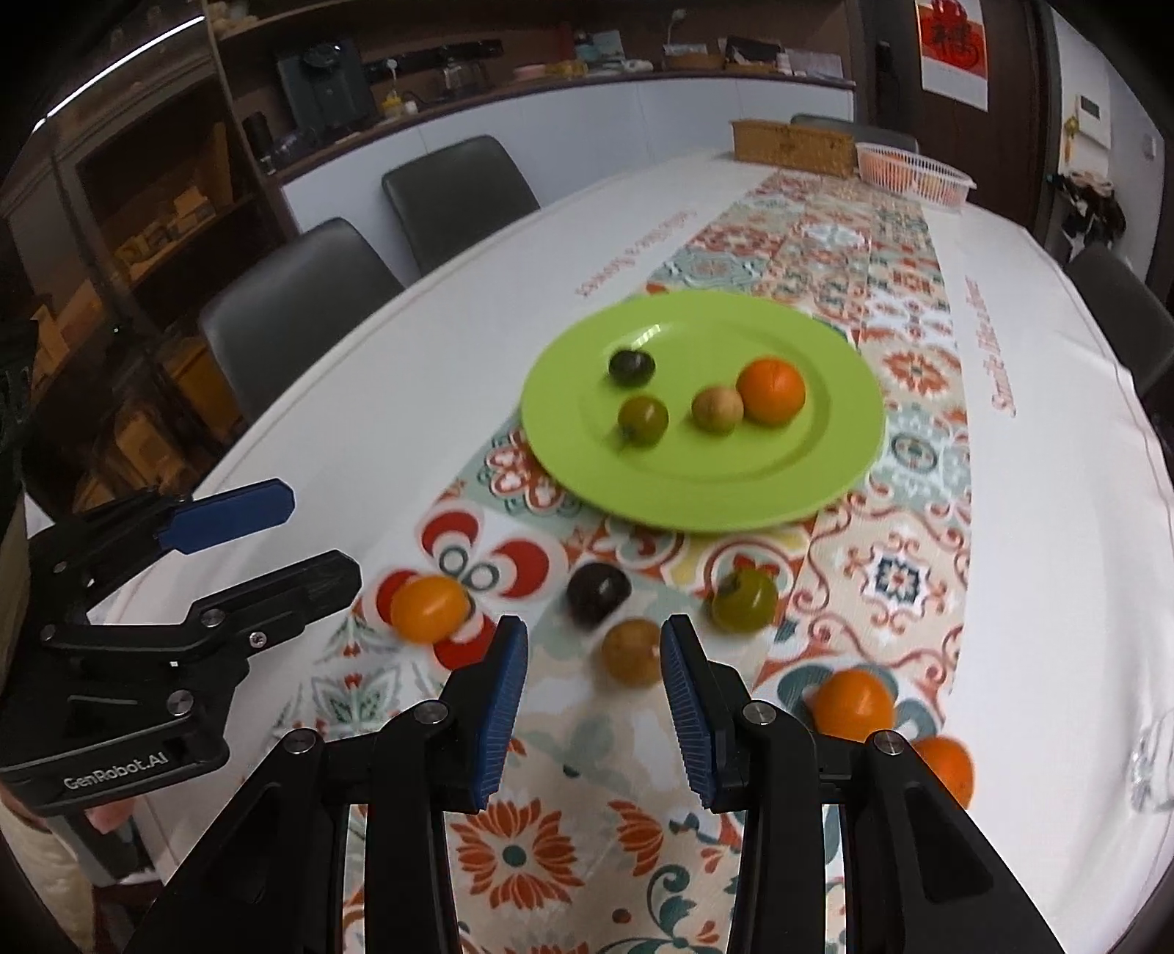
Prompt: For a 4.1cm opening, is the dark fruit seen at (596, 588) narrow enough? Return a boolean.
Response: true

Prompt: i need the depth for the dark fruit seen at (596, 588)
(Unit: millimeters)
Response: roughly 185mm

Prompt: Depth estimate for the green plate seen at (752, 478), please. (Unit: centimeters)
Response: roughly 21.8cm

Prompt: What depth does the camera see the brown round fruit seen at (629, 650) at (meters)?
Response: roughly 0.162m

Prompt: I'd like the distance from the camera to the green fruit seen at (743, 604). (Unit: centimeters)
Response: roughly 16.7cm

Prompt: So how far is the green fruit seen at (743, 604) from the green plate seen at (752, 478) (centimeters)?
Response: roughly 7.5cm

